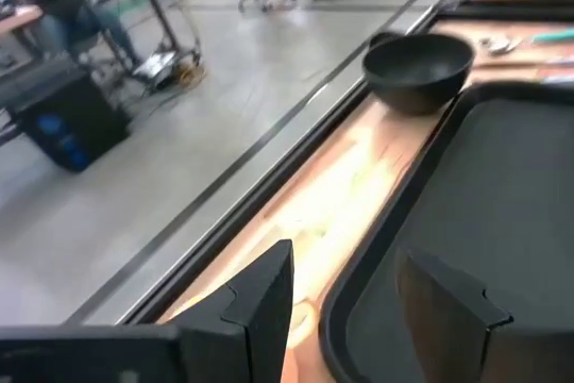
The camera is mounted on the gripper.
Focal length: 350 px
Distance from the fingertips to the tray @ [526, 185]: 35.0 centimeters.
